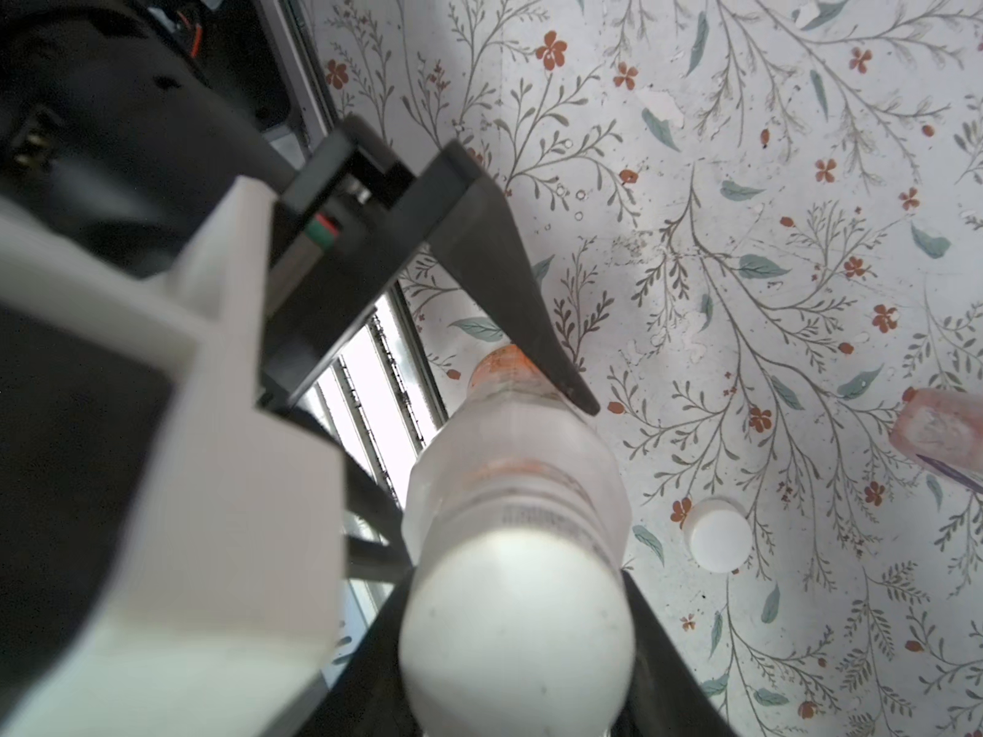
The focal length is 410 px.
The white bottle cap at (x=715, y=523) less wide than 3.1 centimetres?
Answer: No.
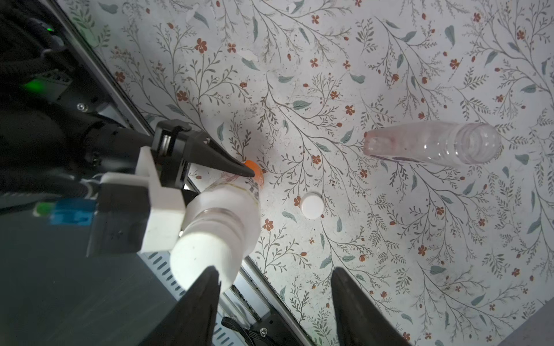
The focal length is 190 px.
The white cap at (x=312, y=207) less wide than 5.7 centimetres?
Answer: Yes.
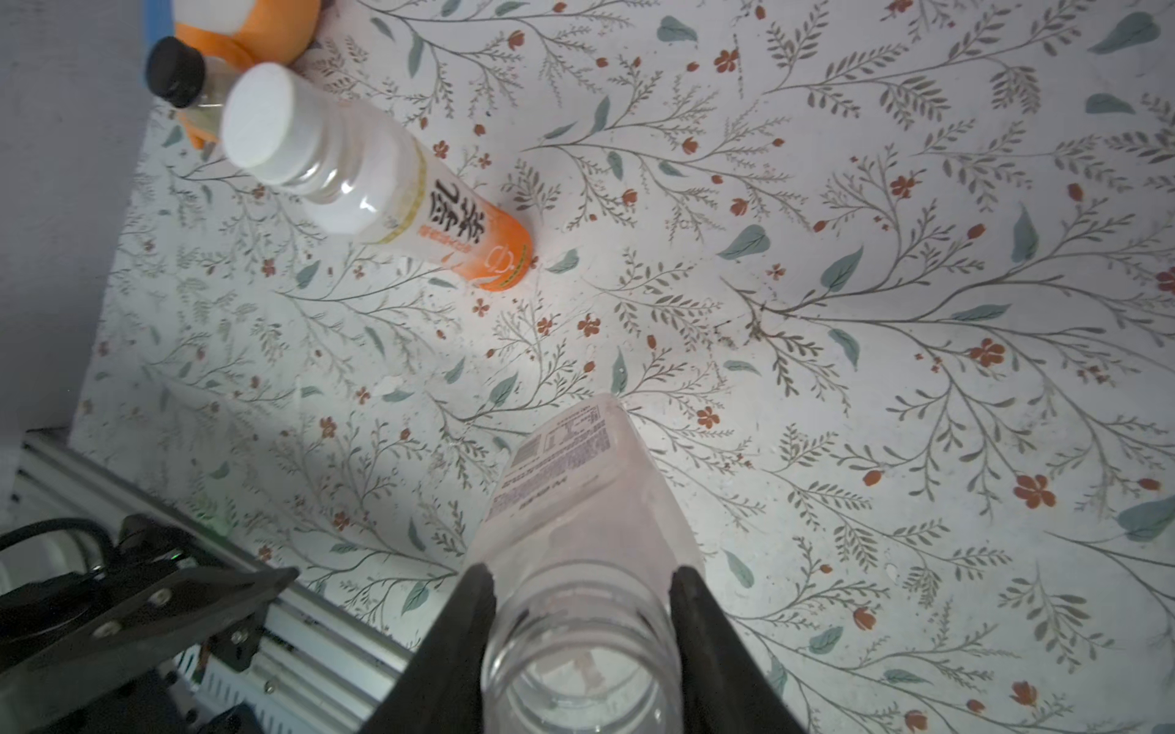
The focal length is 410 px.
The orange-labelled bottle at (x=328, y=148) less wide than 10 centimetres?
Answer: Yes.
